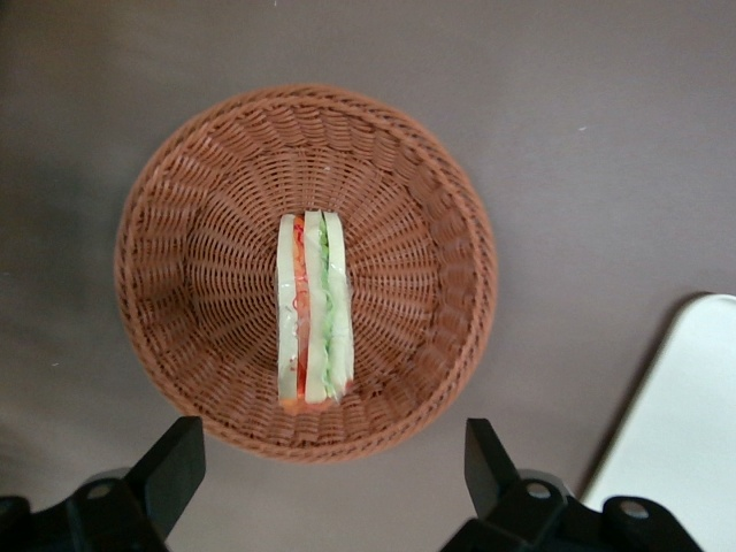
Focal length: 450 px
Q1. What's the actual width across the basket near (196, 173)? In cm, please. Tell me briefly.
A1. roughly 29.0 cm

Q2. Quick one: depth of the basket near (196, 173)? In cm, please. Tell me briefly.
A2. The camera is 34.8 cm from the basket near (196, 173).

